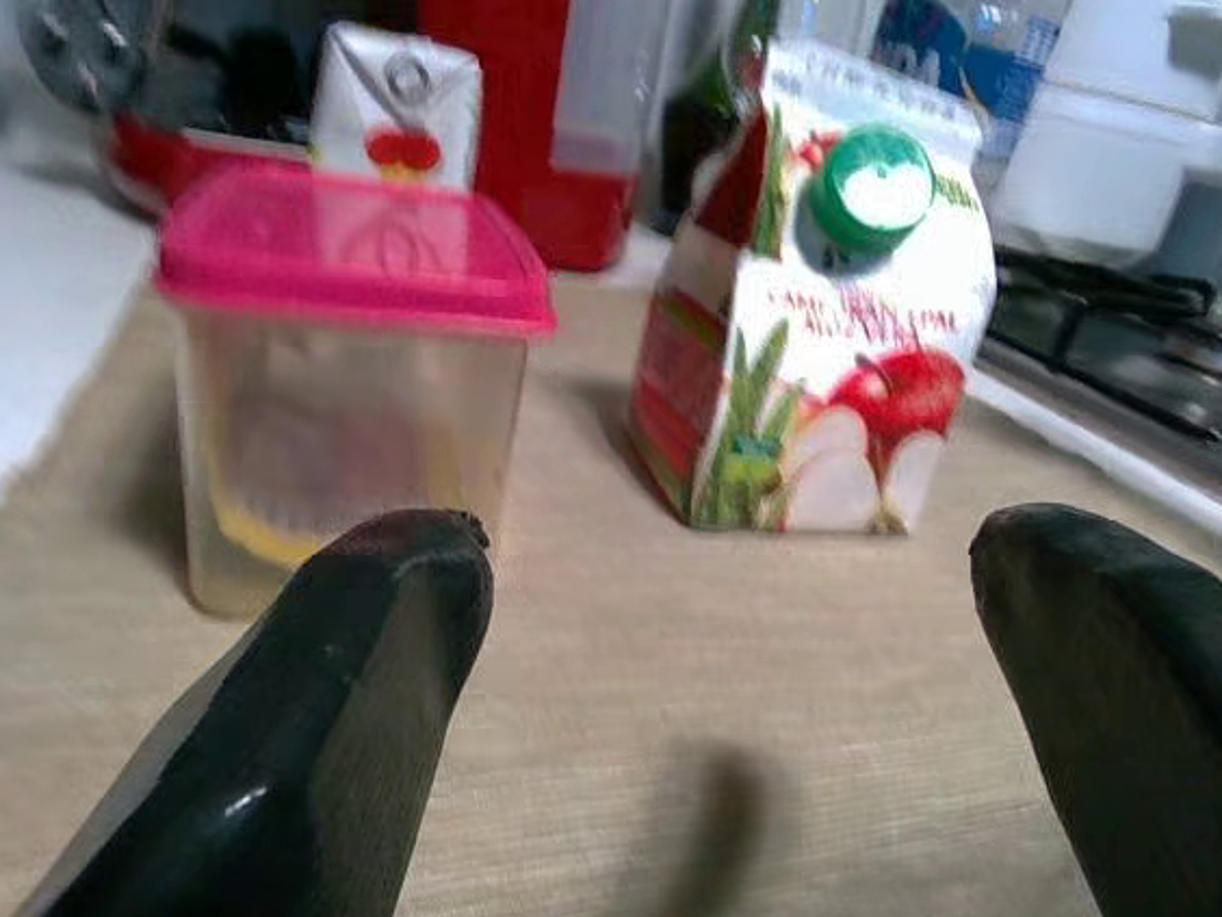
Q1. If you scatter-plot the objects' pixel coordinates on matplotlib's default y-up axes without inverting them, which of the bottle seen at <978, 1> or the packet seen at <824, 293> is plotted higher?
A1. The packet.

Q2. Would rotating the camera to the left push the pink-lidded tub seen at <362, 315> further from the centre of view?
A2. No.

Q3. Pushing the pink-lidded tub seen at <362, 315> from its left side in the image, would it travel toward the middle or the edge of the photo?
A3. The middle.

